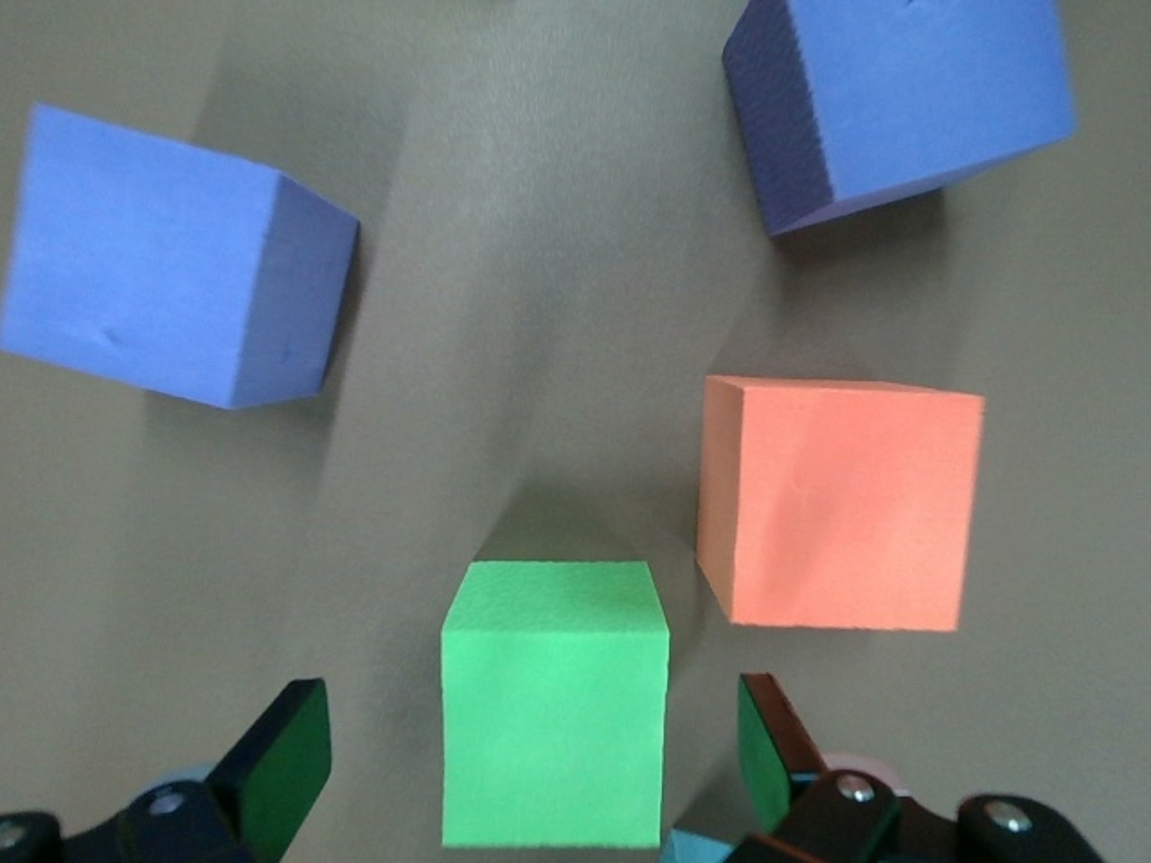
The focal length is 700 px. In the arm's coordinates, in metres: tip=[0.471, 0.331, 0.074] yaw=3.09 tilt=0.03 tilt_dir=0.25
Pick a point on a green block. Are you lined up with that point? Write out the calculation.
Green block: at (558, 648)
Going straight down, the gripper lands at: (539, 655)
Error right in the image ≈ 0.005 m
Error up in the image ≈ 0.002 m
Image right, in the arm's axes = (cos(yaw), sin(yaw)) = (cos(3.09), sin(3.09)) = (-0.999, 0.052)
Image up, in the arm's axes = (-sin(yaw), cos(yaw)) = (-0.052, -0.999)
Move = error right * image right + error up * image up = 0.005 * (-0.999, 0.052) + 0.002 * (-0.052, -0.999) = (-0.005, -0.002) m
Goal = tip + move = (0.471, 0.331) + (-0.005, -0.002) = (0.466, 0.329) m
Length of the move = sqrt((-0.005)^2 + (-0.002)^2) = 0.005 m
Lined up (within 0.02 m)? 0.005 < 0.02, so yes
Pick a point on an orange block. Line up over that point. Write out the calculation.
Orange block: at (837, 484)
Going straight down, the gripper lands at: (539, 655)
Error right in the image ≈ 0.076 m
Error up in the image ≈ 0.045 m
Image right, in the arm's axes = (cos(yaw), sin(yaw)) = (cos(3.09), sin(3.09)) = (-0.999, 0.052)
Image up, in the arm's axes = (-sin(yaw), cos(yaw)) = (-0.052, -0.999)
Move = error right * image right + error up * image up = 0.076 * (-0.999, 0.052) + 0.045 * (-0.052, -0.999) = (-0.078, -0.041) m
Goal = tip + move = (0.471, 0.331) + (-0.078, -0.041) = (0.393, 0.290) m
Length of the move = sqrt((-0.078)^2 + (-0.041)^2) = 0.088 m
Lined up already (within 0.02 m)? 0.088 >= 0.02, so no
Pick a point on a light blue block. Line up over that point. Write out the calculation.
Light blue block: at (177, 268)
Going straight down, the gripper lands at: (539, 655)
Error right in the image ≈ -0.087 m
Error up in the image ≈ 0.100 m
Image right, in the arm's axes = (cos(yaw), sin(yaw)) = (cos(3.09), sin(3.09)) = (-0.999, 0.052)
Image up, in the arm's axes = (-sin(yaw), cos(yaw)) = (-0.052, -0.999)
Move = error right * image right + error up * image up = -0.087 * (-0.999, 0.052) + 0.100 * (-0.052, -0.999) = (0.082, -0.104) m
Goal = tip + move = (0.471, 0.331) + (0.082, -0.104) = (0.553, 0.227) m
Length of the move = sqrt(0.082^2 + (-0.104)^2) = 0.132 m
Lined up already (within 0.02 m)? 0.132 >= 0.02, so no
